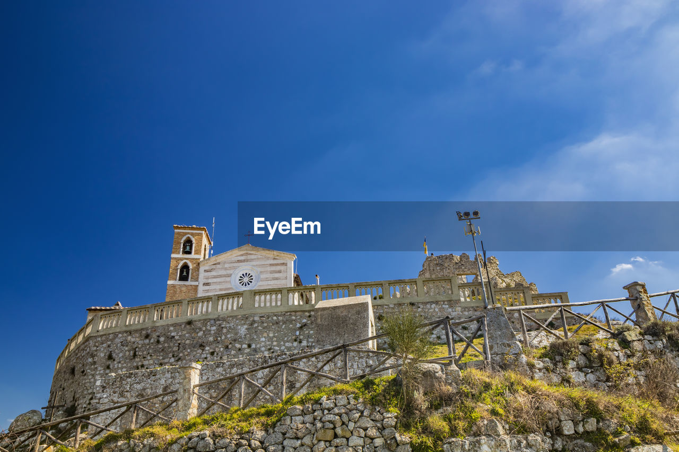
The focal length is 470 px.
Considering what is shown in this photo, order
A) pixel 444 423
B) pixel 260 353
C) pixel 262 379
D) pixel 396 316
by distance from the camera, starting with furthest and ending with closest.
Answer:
pixel 260 353 → pixel 262 379 → pixel 396 316 → pixel 444 423

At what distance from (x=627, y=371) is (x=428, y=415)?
5.59 meters

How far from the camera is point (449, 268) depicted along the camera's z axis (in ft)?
97.0

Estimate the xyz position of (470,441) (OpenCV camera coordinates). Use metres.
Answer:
(2.47, 4.07, 8.77)

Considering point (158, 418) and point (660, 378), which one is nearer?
point (660, 378)

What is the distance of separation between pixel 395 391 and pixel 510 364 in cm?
285

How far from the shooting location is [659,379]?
11.0 m

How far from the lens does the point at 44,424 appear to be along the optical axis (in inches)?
482

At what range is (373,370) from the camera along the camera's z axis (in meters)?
10.5

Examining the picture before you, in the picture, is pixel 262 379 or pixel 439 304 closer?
pixel 262 379

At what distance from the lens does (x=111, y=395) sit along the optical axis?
1612 centimetres

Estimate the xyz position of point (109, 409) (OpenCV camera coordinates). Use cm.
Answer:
(-626, 500, 1269)

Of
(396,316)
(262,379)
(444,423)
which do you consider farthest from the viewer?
(262,379)

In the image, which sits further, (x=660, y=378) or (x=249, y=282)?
(x=249, y=282)

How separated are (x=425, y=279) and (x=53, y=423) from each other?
13.1 meters

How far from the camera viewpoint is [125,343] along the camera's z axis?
18.9 metres

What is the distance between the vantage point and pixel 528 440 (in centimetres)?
870

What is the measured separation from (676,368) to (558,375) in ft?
10.5

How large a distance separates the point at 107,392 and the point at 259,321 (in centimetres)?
568

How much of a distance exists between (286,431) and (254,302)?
874cm

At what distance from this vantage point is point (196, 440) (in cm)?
1066

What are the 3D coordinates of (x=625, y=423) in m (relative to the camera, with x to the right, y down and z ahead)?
(5.50, 3.79, 8.95)

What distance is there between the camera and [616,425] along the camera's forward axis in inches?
351
